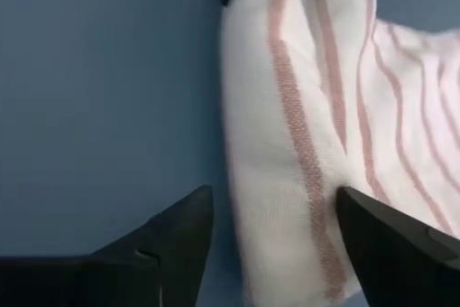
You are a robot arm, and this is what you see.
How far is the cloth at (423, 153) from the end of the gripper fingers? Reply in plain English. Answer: 14 cm from the fingertips.
